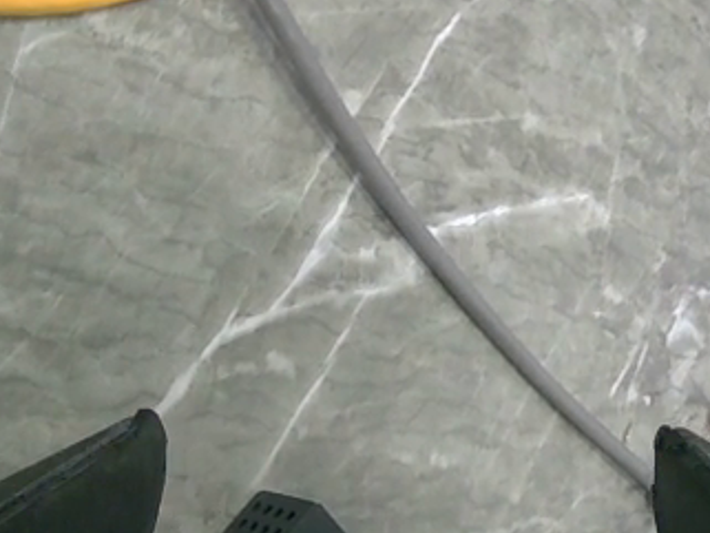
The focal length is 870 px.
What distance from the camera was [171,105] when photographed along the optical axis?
0.685 feet

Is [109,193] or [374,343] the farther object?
[374,343]

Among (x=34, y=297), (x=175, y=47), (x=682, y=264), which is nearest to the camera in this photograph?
(x=34, y=297)

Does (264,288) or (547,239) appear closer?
(264,288)

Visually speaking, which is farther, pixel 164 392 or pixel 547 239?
pixel 547 239

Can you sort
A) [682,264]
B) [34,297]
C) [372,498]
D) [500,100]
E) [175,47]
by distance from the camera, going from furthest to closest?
[682,264] > [500,100] > [372,498] > [175,47] > [34,297]

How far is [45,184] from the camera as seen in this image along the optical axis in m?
0.190

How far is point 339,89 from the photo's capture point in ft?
0.782

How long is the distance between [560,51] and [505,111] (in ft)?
0.124

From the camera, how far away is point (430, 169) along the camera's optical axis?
0.837 ft

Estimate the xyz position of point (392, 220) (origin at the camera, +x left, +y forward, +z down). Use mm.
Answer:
(-11, 241, -13)

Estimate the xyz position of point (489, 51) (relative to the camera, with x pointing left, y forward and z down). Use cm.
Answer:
(-4.3, 27.4, -6.7)

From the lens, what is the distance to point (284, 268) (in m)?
0.222

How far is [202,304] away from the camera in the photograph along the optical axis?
0.208m

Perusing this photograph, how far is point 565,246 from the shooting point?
0.288 metres

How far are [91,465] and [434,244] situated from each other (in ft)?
0.463

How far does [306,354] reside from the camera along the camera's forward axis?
0.735 ft

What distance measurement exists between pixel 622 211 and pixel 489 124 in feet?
0.232

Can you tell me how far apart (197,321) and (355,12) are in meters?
0.097

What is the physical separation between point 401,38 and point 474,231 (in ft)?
0.196

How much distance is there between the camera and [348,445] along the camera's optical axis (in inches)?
9.00

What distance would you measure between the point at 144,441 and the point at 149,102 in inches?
3.57

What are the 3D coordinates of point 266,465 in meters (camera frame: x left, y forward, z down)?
(0.022, 0.214, 0.049)
